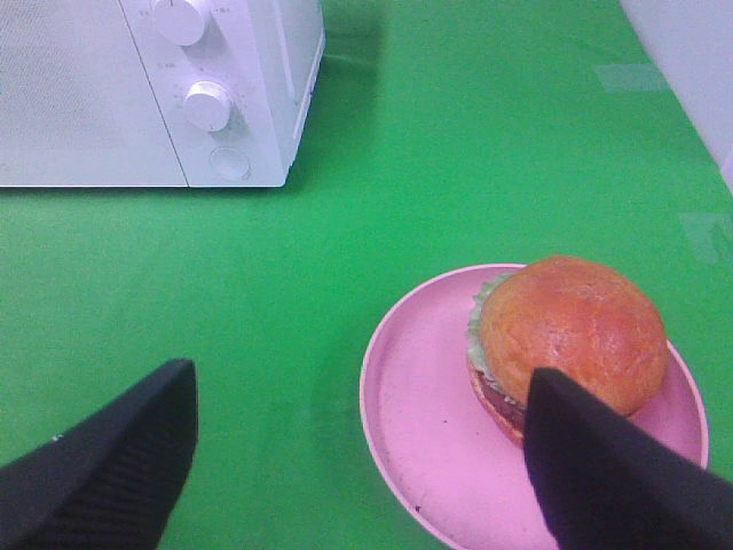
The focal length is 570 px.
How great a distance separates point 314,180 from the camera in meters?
0.55

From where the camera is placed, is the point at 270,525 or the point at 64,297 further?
the point at 64,297

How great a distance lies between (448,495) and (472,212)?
248 mm

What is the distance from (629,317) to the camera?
0.992ft

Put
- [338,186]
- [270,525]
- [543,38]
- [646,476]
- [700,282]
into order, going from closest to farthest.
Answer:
[646,476] < [270,525] < [700,282] < [338,186] < [543,38]

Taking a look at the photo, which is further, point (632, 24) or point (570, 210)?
point (632, 24)

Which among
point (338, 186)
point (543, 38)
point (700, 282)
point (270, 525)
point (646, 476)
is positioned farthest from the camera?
point (543, 38)

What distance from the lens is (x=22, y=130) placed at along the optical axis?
0.49 m

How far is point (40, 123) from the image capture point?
1.609 ft

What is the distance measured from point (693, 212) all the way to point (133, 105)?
1.574ft

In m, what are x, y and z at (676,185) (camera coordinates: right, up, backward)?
(0.278, 0.062, -0.520)

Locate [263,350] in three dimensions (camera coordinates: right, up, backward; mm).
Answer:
(-77, -72, -430)

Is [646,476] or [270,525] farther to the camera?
[270,525]

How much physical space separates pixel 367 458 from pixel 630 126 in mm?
424

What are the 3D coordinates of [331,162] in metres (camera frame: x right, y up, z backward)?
(-0.036, 0.091, -0.569)

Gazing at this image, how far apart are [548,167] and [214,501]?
401 millimetres

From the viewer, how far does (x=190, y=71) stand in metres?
0.45

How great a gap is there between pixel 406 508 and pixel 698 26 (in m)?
0.54

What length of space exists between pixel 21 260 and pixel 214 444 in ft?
0.87

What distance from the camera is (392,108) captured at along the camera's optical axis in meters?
0.62

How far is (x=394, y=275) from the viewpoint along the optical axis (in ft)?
1.54

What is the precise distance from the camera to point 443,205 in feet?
1.71

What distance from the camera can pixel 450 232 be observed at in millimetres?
497
